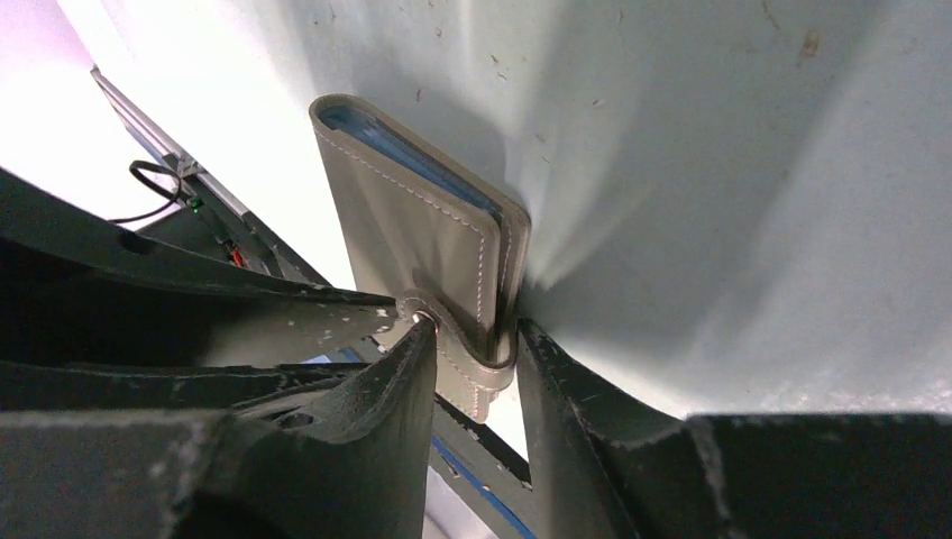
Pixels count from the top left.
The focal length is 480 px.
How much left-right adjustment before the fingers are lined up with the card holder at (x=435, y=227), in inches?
0.4 inches left, approximately.

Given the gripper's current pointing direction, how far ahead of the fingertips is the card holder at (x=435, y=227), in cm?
Approximately 0.6 centimetres.

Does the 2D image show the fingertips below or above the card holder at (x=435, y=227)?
The fingertips appear below the card holder at (x=435, y=227) in the 2D image.

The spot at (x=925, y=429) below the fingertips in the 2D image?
Yes.

